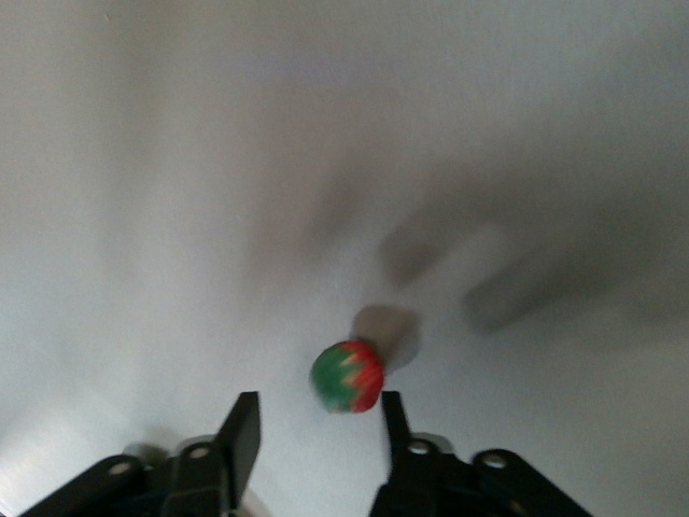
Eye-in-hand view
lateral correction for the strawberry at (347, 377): 1 cm to the right
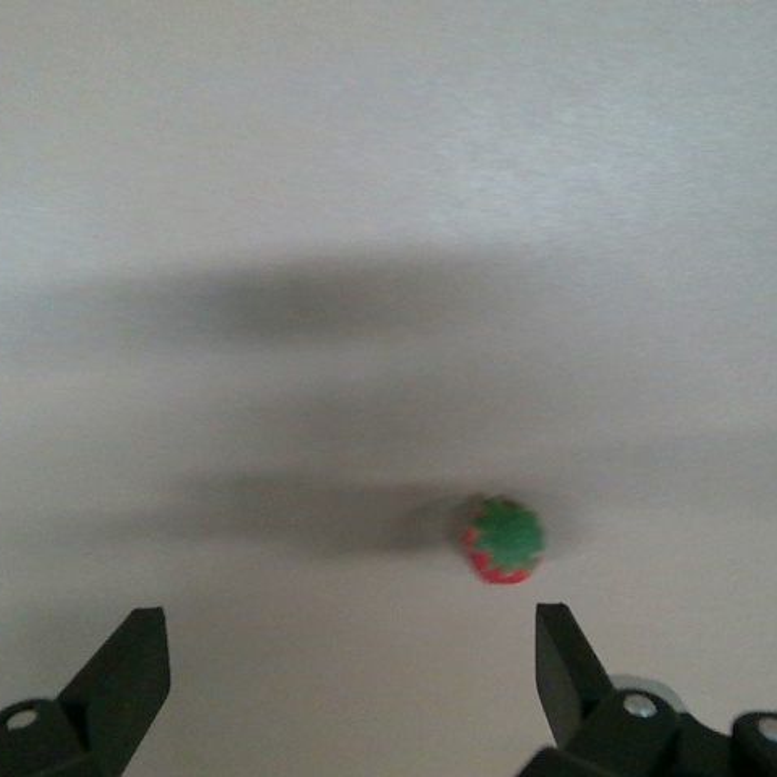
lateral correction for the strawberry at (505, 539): 6 cm to the right
